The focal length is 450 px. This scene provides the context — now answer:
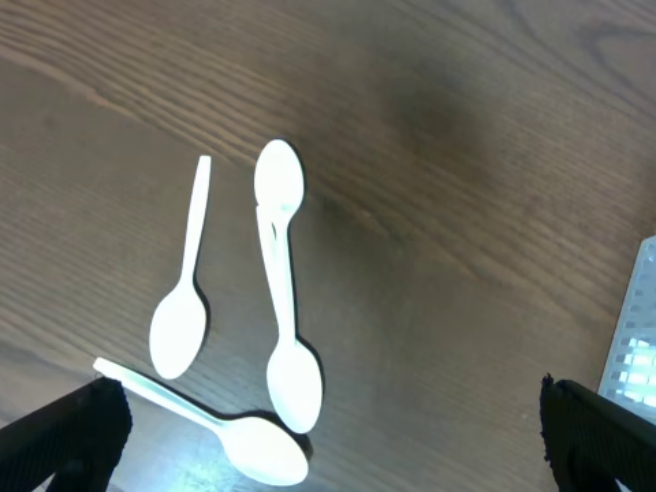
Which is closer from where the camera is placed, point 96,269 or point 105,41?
point 96,269

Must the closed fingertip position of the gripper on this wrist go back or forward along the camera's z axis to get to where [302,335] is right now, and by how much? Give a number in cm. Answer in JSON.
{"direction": "forward", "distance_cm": 23.7}

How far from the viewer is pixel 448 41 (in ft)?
1.274

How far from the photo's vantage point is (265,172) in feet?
1.142

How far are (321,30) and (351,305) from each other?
0.777 feet

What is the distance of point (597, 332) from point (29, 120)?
0.480 meters

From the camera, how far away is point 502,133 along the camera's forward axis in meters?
0.374

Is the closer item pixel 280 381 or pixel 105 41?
pixel 280 381

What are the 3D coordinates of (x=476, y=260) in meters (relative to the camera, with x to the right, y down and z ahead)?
(0.117, 0.011, 0.351)

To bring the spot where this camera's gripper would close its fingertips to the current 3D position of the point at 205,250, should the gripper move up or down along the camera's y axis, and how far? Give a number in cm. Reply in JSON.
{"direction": "up", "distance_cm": 3.0}

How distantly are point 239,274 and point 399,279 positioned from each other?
12.3cm

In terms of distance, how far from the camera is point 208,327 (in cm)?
32.8

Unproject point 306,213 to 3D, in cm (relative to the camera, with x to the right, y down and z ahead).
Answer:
(-1.7, -2.5, 35.0)

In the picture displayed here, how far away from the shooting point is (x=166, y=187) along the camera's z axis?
1.138 feet

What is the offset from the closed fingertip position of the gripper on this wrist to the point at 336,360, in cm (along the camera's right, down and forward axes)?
(0.7, 5.1, 23.5)

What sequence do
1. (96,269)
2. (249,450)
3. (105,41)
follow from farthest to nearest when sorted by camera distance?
(105,41)
(96,269)
(249,450)

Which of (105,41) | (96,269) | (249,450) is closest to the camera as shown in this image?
(249,450)

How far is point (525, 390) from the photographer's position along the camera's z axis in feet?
1.096

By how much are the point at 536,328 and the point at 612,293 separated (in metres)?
0.072

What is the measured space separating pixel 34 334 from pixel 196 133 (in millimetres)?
191

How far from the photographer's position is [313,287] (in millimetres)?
339

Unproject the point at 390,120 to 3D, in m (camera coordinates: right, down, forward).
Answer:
(0.052, -0.104, 0.370)

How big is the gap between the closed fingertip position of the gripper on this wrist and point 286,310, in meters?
0.239

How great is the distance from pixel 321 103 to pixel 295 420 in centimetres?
24.9

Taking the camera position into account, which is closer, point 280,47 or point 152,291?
point 152,291

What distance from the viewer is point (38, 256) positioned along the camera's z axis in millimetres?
331

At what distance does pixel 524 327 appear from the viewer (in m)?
0.343
